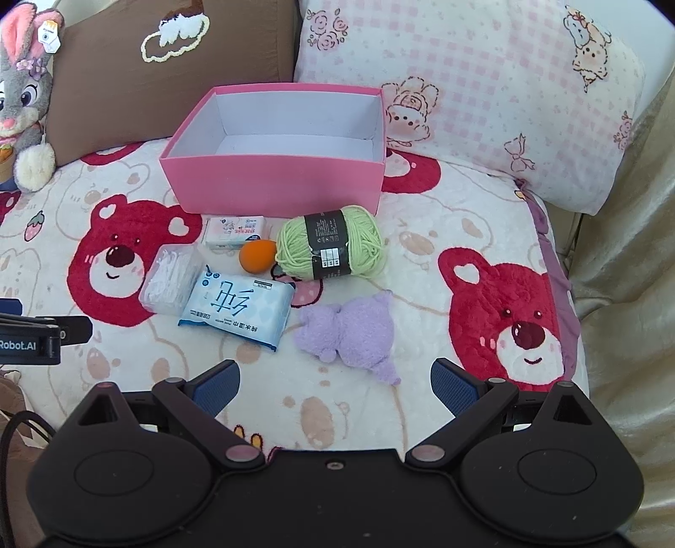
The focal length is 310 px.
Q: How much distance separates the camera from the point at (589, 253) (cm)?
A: 58.8 centimeters
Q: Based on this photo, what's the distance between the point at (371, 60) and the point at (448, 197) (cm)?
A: 24.9 centimeters
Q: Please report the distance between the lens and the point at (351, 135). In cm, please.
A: 49.9 centimeters
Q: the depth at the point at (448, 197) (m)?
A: 0.449 meters
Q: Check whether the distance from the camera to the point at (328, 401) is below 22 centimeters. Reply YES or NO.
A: NO
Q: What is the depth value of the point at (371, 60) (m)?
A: 0.381 meters
